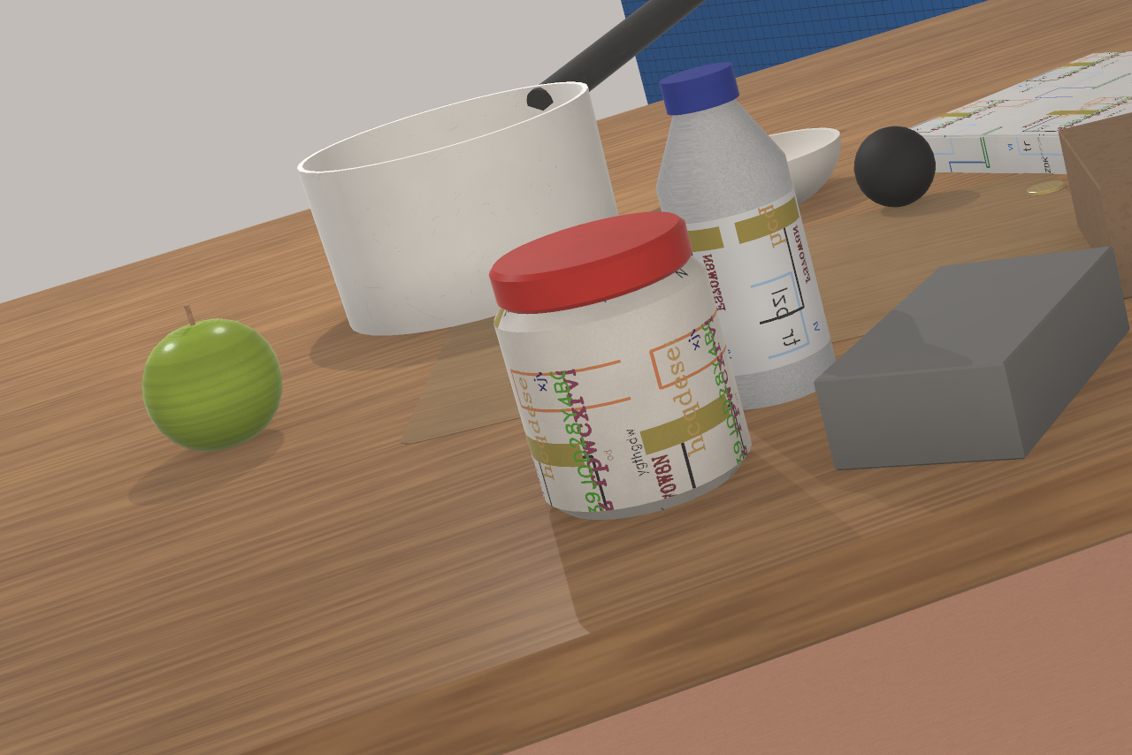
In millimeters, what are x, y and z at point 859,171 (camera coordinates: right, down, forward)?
(155, -109, 1110)

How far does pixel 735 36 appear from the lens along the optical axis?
19.592ft

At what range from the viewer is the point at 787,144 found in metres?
1.239

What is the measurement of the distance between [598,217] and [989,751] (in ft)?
3.573

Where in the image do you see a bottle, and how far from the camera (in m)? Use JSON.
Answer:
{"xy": [745, 236], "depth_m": 0.833}

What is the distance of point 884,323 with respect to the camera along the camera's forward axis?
79.3cm

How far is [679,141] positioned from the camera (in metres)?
0.838

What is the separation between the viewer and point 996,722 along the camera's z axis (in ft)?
6.950

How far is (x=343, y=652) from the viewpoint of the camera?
2.356ft

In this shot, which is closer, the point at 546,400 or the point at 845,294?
the point at 546,400

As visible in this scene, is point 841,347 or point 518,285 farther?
point 841,347

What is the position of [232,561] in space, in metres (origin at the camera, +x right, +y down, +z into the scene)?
(-0.134, 0.074, 0.847)

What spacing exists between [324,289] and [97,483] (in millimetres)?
334

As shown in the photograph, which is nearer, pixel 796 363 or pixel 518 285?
pixel 518 285

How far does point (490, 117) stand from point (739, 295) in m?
0.457

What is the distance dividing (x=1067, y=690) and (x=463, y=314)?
1210 mm

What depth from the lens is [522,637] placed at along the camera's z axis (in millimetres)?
687

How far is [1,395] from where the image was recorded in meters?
1.284

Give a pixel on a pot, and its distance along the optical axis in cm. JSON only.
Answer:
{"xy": [470, 193], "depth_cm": 111.3}
